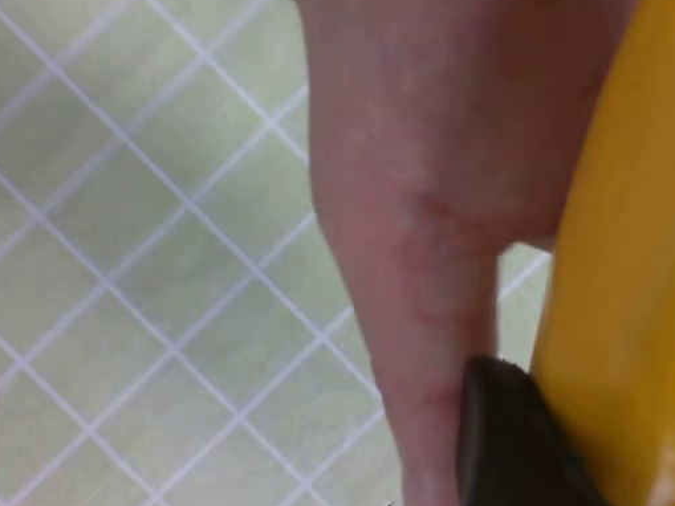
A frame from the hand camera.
(1) What's the distance to the spot at (x=261, y=92) from the camera position? Tell me briefly.
Solution: 363mm, roughly.
(2) the depth at the spot at (x=85, y=35)? Tell me briefly.
Solution: About 363mm from the camera.
(3) Need depth of the spot at (x=105, y=460) from the camera. Tell me briefly.
Solution: Depth: 361mm.
(4) Distance from camera to the spot at (x=293, y=273): does it exceed 180mm? (Y/N)
Solution: Y
(5) Find the distance between the spot at (x=206, y=269) and the camera. Answer in a sentence.
Solution: It's about 361mm away.
(6) Estimate how far from the lens the spot at (x=4, y=457) is. Tell me briefly.
Solution: Roughly 362mm from the viewpoint.
(7) How far into the scene is the spot at (x=62, y=113), counting from the camera? Tell me briefly.
Solution: Looks like 363mm.
(8) The spot at (x=85, y=35) is how far from the spot at (x=62, y=113)? Tell me briefly.
Solution: Estimated: 37mm.
